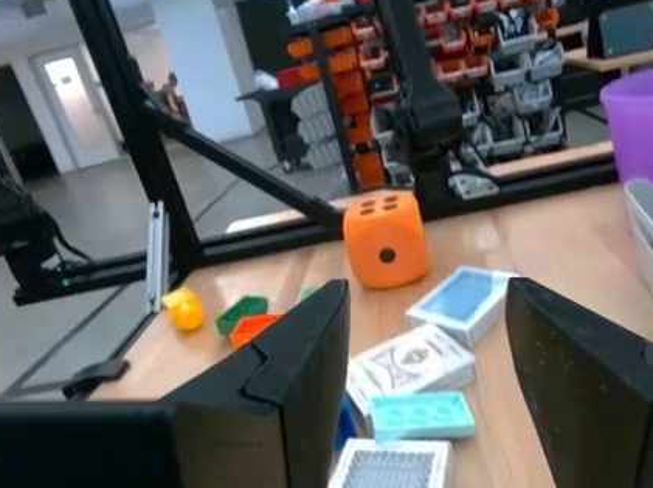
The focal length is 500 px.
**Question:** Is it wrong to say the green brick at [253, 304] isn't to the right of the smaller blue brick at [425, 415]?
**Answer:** No.

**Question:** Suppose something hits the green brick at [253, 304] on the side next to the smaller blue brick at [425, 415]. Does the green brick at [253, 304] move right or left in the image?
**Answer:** Left.

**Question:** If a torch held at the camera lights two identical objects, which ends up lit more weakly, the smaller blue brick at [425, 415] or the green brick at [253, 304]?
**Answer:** The green brick.

